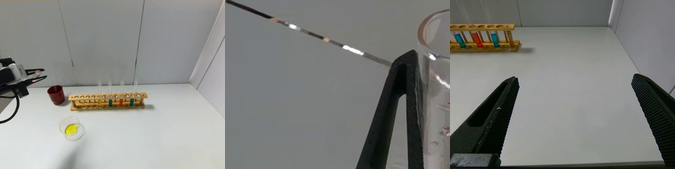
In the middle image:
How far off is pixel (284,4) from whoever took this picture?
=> 16 in.
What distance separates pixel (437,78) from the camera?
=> 4 in.
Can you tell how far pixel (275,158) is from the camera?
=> 17 in.
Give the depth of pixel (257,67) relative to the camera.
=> 16 in.
